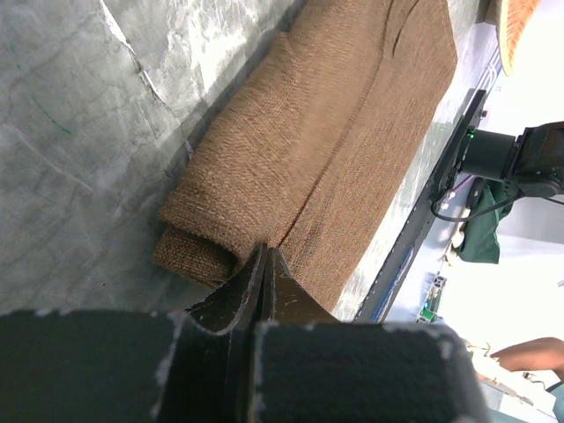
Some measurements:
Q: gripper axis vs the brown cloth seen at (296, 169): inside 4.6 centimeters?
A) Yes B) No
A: A
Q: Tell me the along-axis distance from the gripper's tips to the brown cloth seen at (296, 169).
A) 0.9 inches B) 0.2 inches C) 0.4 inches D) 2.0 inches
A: A
